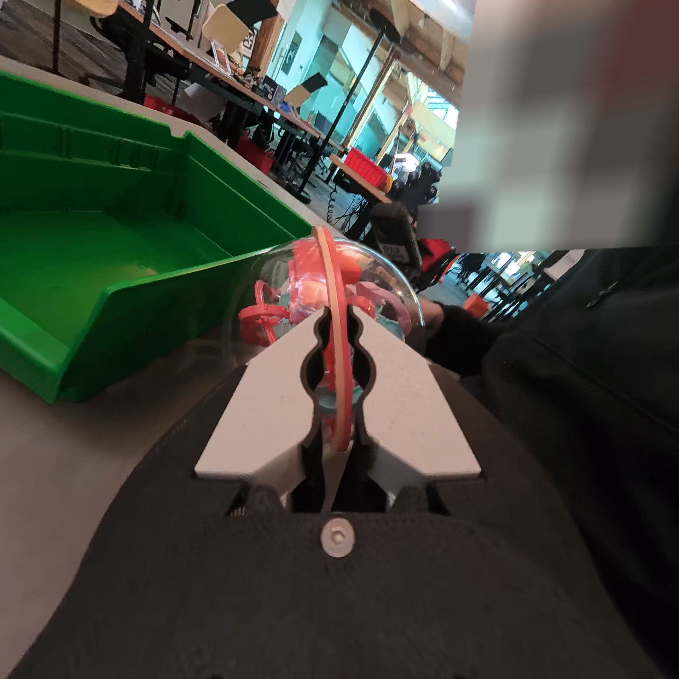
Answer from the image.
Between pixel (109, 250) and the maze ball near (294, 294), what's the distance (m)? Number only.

0.243

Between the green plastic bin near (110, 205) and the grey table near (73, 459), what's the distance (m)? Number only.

0.291

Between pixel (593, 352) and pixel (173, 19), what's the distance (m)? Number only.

4.531

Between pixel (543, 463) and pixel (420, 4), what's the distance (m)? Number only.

4.962

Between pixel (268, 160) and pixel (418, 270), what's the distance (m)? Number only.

3.621

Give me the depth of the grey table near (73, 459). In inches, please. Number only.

6.1

